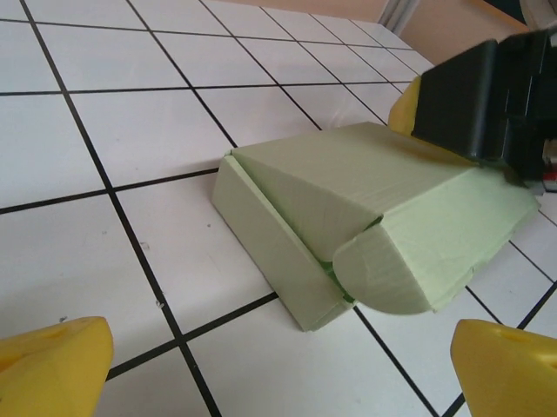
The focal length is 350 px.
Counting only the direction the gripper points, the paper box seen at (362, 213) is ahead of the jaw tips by 2 in.
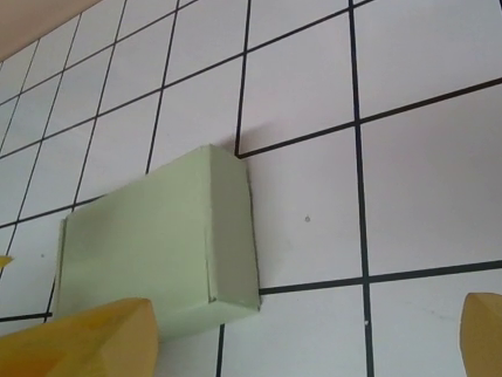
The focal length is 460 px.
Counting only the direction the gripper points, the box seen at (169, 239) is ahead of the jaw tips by 6 in.
